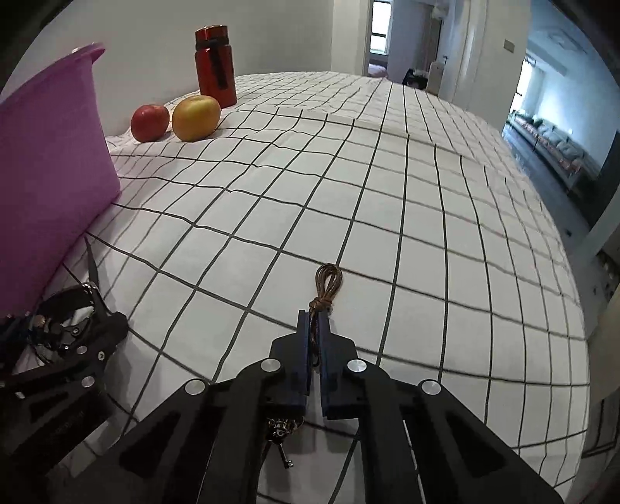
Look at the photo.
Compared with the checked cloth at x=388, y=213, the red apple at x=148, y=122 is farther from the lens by 0.076 metres.
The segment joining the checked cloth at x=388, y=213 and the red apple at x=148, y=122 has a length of 0.373 metres.
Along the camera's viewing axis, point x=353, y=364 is 0.078 metres out.
